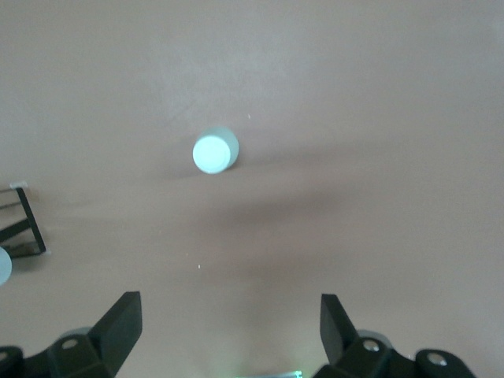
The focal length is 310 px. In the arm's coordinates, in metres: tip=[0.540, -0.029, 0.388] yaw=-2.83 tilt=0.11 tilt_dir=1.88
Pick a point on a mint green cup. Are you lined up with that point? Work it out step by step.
Mint green cup: at (214, 150)
Going straight down, the gripper lands at: (245, 174)
Offset right in the picture ~ -0.044 m
Offset up in the picture ~ 0.051 m
Picture right, in the arm's axes = (cos(yaw), sin(yaw)) = (cos(-2.83), sin(-2.83)) = (-0.952, -0.307)
Picture up, in the arm's axes = (-sin(yaw), cos(yaw)) = (0.307, -0.952)
Move = offset right * picture right + offset up * picture up = -0.044 * (-0.952, -0.307) + 0.051 * (0.307, -0.952) = (0.058, -0.035) m
Goal = tip + move = (0.540, -0.029) + (0.058, -0.035) = (0.598, -0.064) m
Length of the move = sqrt(0.058**2 + (-0.035)**2) = 0.068 m
Lined up (within 0.02 m)? 0.068 >= 0.02, so no
